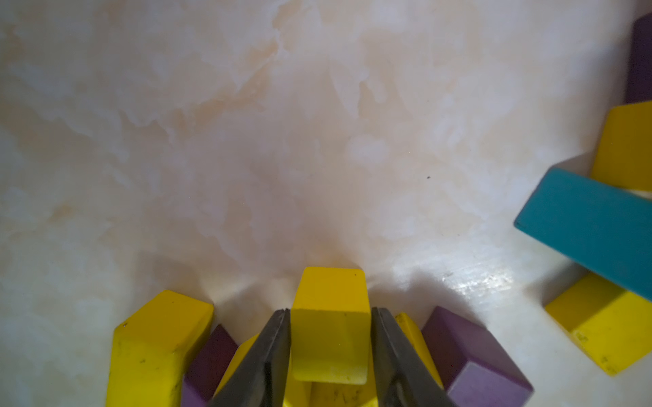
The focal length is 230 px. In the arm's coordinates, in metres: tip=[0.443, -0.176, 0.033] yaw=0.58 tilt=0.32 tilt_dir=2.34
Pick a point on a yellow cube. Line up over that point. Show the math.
Yellow cube: pixel (592, 308)
Going straight down, the gripper lands at: (328, 323)
Error right in the image ≈ 0.111 m
Error up in the image ≈ 0.004 m
Image right, in the arm's axes = (cos(yaw), sin(yaw)) = (cos(0.58), sin(0.58)) = (0.836, 0.548)
Image up, in the arm's axes = (-sin(yaw), cos(yaw)) = (-0.548, 0.836)
Move = error right × image right + error up × image up = 0.111 × (0.836, 0.548) + 0.004 × (-0.548, 0.836) = (0.091, 0.064) m
Goal = tip + move = (0.443, -0.176) + (0.091, 0.064) = (0.534, -0.112) m
Distance to move = √(0.091² + 0.064²) = 0.111 m
Lined up already (within 0.02 m)? 0.111 ≥ 0.02, so no
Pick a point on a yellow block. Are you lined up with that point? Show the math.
Yellow block: pixel (159, 340)
Going straight down, the gripper lands at: (328, 323)
Error right in the image ≈ -0.071 m
Error up in the image ≈ -0.006 m
Image right, in the arm's axes = (cos(yaw), sin(yaw)) = (cos(0.58), sin(0.58)) = (0.836, 0.548)
Image up, in the arm's axes = (-sin(yaw), cos(yaw)) = (-0.548, 0.836)
Move = error right × image right + error up × image up = -0.071 × (0.836, 0.548) + (-0.006) × (-0.548, 0.836) = (-0.056, -0.044) m
Goal = tip + move = (0.443, -0.176) + (-0.056, -0.044) = (0.387, -0.220) m
Distance to move = √((-0.056)² + (-0.044)²) = 0.071 m
Lined up (within 0.02 m)? 0.071 ≥ 0.02, so no
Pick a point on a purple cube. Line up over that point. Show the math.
Purple cube: pixel (483, 379)
Going straight down, the gripper lands at: (328, 323)
Error right in the image ≈ 0.059 m
Error up in the image ≈ -0.015 m
Image right, in the arm's axes = (cos(yaw), sin(yaw)) = (cos(0.58), sin(0.58)) = (0.836, 0.548)
Image up, in the arm's axes = (-sin(yaw), cos(yaw)) = (-0.548, 0.836)
Move = error right × image right + error up × image up = 0.059 × (0.836, 0.548) + (-0.015) × (-0.548, 0.836) = (0.058, 0.020) m
Goal = tip + move = (0.443, -0.176) + (0.058, 0.020) = (0.501, -0.156) m
Distance to move = √(0.058² + 0.020²) = 0.061 m
Lined up already (within 0.02 m)? 0.061 ≥ 0.02, so no
